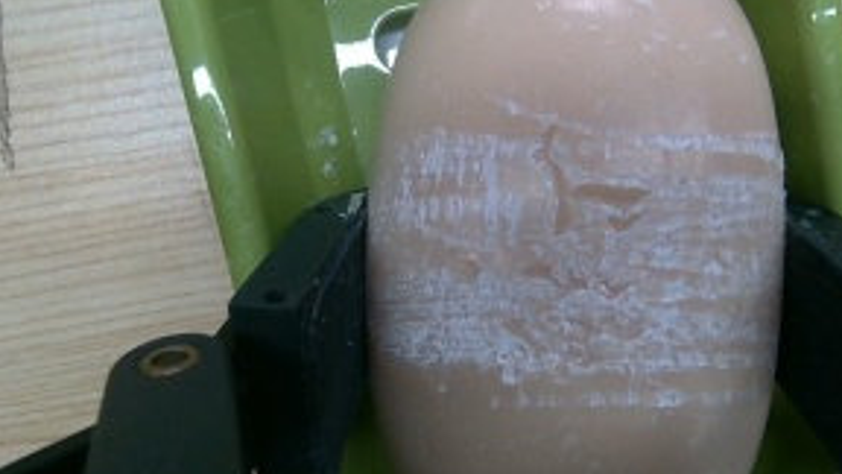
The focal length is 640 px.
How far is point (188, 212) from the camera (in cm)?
12.2
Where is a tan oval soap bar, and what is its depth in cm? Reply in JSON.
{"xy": [574, 247], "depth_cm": 7.1}
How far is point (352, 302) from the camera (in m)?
0.080
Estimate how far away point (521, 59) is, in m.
0.071
